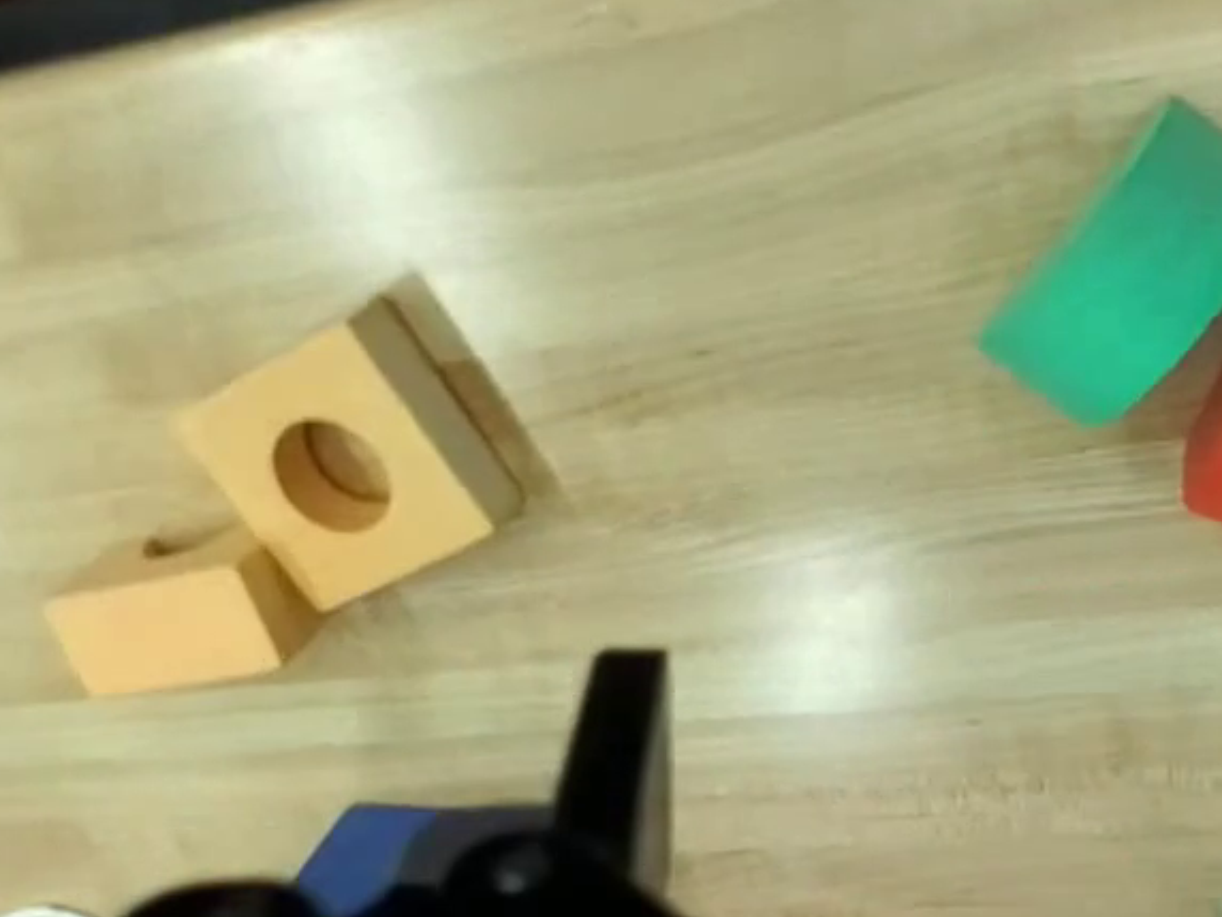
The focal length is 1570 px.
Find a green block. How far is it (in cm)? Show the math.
Pixel: (1129, 289)
Endpoints: (1077, 220), (1209, 325)
Apparent size = √((1209 − 1077)² + (325 − 220)²) = 169 px
True size ≈ 3.9 cm
Distance = focal length × true size ÷ apparent size = 1570 × 3.9 ÷ 169 = 36.2 cm
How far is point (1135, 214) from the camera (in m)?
0.362
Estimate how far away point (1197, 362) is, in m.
0.413
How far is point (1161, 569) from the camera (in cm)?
44.5
